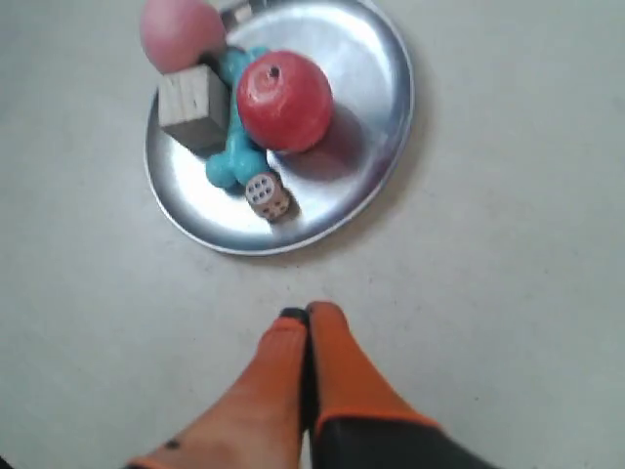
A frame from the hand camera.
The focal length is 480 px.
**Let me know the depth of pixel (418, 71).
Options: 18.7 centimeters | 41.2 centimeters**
41.2 centimeters

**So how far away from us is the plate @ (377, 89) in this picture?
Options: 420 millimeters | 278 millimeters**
420 millimeters

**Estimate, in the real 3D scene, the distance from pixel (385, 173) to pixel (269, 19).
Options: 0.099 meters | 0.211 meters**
0.211 meters

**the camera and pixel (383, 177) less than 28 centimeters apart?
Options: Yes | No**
No

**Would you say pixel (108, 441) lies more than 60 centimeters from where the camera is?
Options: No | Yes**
No

